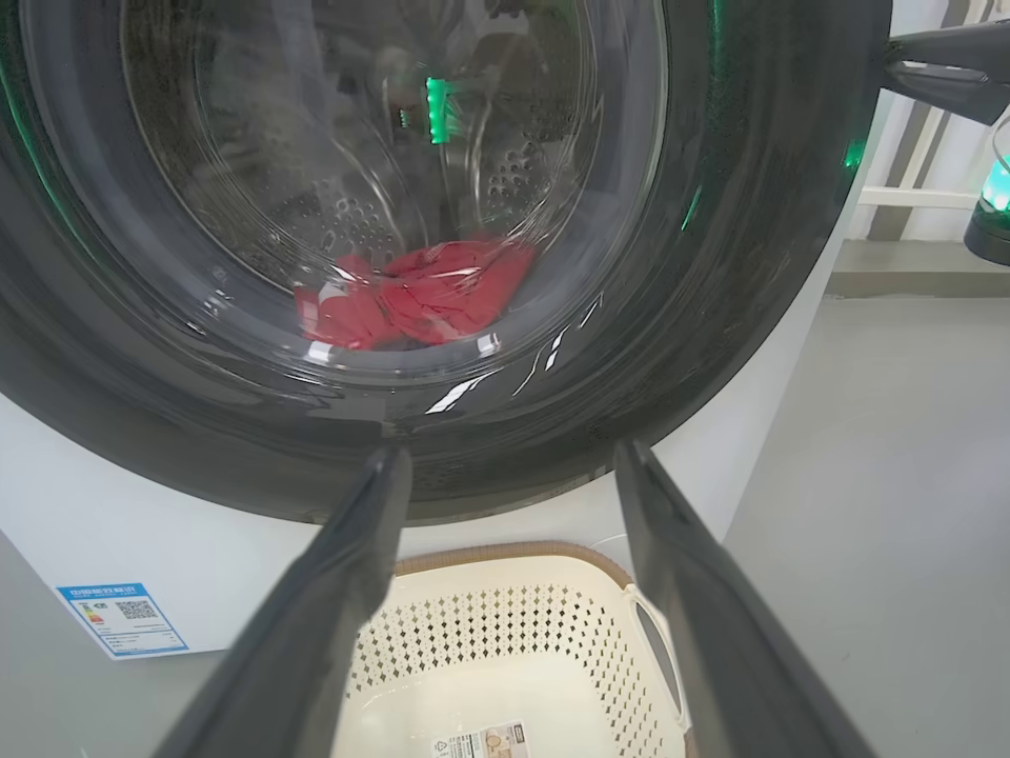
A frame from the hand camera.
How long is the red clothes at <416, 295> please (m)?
It's about 0.158 m long.
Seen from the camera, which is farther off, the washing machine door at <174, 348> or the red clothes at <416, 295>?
The red clothes.
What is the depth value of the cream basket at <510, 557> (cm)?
It's about 45.7 cm away.
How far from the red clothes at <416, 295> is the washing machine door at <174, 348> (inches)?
roughly 6.2 in
